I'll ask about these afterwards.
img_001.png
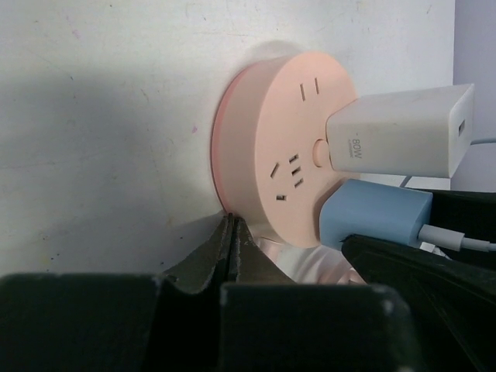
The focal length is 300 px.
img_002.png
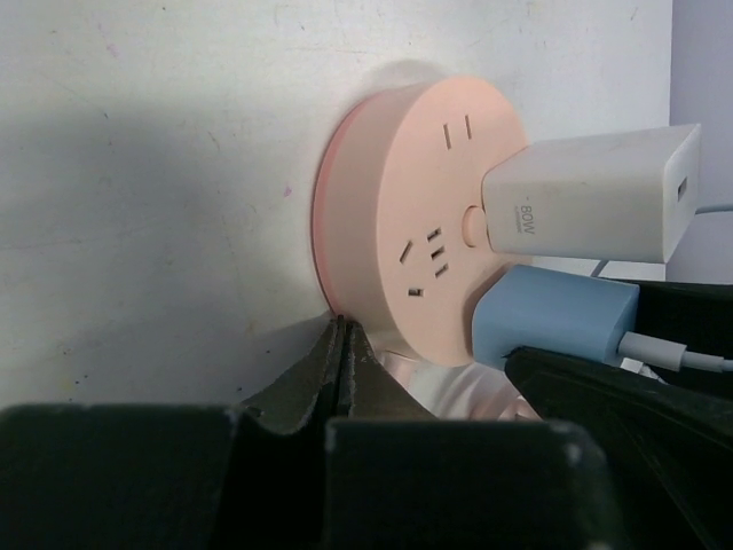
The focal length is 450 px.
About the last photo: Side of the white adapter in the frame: right.
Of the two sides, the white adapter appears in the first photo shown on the right.
